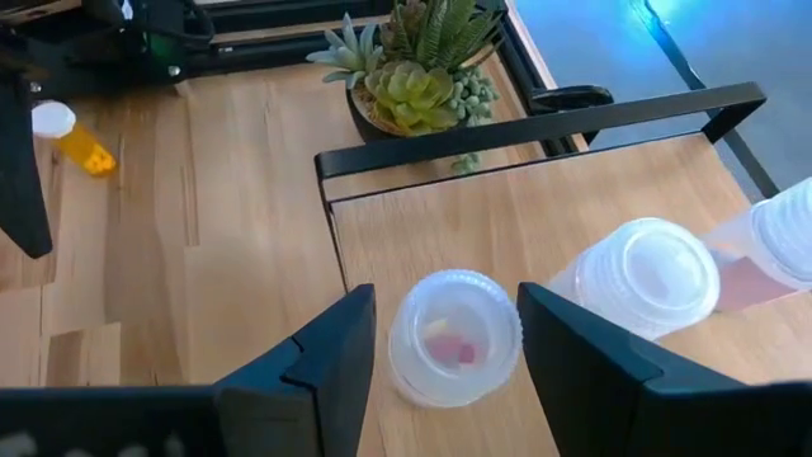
<question>Which vertical direction in the frame gets the plant @ (425, 64) over to the orange bottle @ (78, 144)?</question>
<answer>down</answer>
<question>Locate the plant @ (425, 64) first; is the orange bottle @ (78, 144) on its left or right side in the image?</question>
<answer>left</answer>
